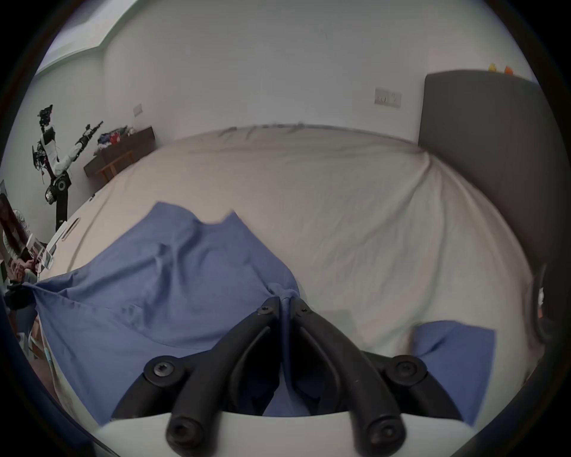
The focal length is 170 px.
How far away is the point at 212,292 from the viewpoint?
0.169 m

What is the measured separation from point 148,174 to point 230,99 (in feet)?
2.591

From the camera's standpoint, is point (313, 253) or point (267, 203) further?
point (267, 203)

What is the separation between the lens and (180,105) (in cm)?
96.5

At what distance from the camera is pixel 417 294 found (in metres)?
0.150

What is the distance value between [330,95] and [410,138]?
0.586 meters

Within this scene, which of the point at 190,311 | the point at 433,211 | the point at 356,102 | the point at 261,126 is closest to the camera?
the point at 190,311

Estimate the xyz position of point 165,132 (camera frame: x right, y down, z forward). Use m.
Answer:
(-1.115, -0.896, 1.146)

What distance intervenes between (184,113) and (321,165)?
4.419 feet

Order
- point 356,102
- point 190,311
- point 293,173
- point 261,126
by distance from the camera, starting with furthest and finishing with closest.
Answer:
point 261,126 > point 356,102 > point 293,173 > point 190,311

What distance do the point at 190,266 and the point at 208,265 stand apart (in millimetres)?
26

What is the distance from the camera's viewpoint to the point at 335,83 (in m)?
0.730

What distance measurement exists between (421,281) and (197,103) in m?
1.548

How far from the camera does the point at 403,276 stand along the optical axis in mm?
169

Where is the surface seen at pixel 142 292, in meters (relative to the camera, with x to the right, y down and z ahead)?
(-0.183, 0.081, 0.156)

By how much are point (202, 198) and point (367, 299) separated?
347mm

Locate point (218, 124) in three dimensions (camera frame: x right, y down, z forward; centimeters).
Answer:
(-50.3, -78.8, 105.4)

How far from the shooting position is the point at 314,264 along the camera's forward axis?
0.644 ft

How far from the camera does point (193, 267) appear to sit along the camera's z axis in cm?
19.4

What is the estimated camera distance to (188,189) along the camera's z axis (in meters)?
0.372

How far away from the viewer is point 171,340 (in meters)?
0.123

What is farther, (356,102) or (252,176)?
(356,102)
